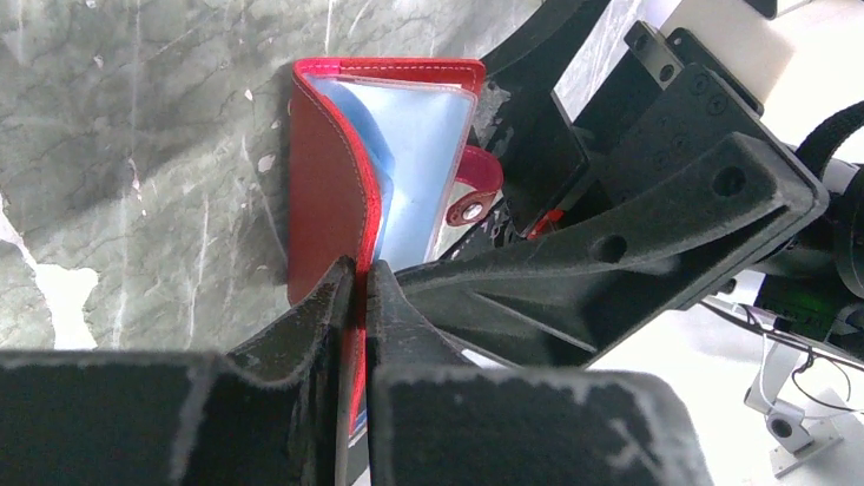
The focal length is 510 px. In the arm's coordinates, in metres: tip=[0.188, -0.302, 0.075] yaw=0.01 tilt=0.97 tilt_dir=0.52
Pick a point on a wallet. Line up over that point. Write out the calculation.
Wallet: pixel (381, 111)
Where the gripper would land: (220, 198)
Gap right in the image ≈ 0.042 m
Gap up in the image ≈ 0.032 m
Image right, in the arm's axes = (cos(yaw), sin(yaw)) = (cos(0.01), sin(0.01)) = (1.000, 0.010)
Image up, in the arm's axes = (-sin(yaw), cos(yaw)) = (-0.010, 1.000)
Move = gap right * image right + gap up * image up = 0.042 * (1.000, 0.010) + 0.032 * (-0.010, 1.000) = (0.042, 0.032) m
New position = tip + move = (0.188, -0.302) + (0.042, 0.032) = (0.230, -0.270) m
Distance to move = sqrt(0.042^2 + 0.032^2) = 0.053 m
Lined up to begin with (within 0.02 m)? 0.053 >= 0.02, so no
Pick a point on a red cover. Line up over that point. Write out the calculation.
Red cover: pixel (332, 179)
Where the gripper would land: (220, 198)
Gap right in the image ≈ 0.016 m
Gap up in the image ≈ 0.015 m
Image right, in the arm's axes = (cos(yaw), sin(yaw)) = (cos(0.01), sin(0.01)) = (1.000, 0.010)
Image up, in the arm's axes = (-sin(yaw), cos(yaw)) = (-0.010, 1.000)
Move = gap right * image right + gap up * image up = 0.016 * (1.000, 0.010) + 0.015 * (-0.010, 1.000) = (0.016, 0.015) m
New position = tip + move = (0.188, -0.302) + (0.016, 0.015) = (0.204, -0.287) m
Distance to move = sqrt(0.016^2 + 0.015^2) = 0.022 m
Lined up to begin with (within 0.02 m)? 0.022 >= 0.02, so no
